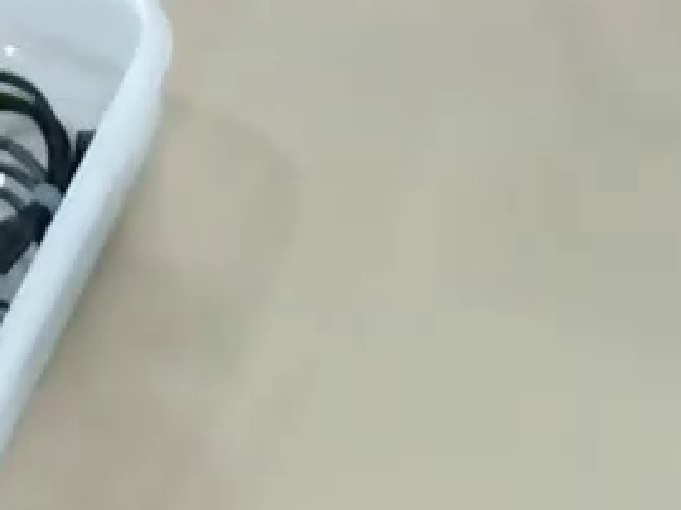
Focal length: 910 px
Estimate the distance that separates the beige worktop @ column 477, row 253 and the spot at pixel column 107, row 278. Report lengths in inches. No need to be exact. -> 9 inches or so.
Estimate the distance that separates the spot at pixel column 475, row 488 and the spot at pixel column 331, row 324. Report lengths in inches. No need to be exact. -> 5 inches or so.
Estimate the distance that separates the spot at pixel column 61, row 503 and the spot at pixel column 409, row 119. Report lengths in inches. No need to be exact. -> 12 inches or so.
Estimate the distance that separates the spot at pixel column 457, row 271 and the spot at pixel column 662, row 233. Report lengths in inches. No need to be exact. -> 5 inches or so.
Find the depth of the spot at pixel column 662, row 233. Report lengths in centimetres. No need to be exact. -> Roughly 53 centimetres from the viewpoint.
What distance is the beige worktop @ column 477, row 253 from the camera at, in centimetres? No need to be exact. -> That's 53 centimetres.
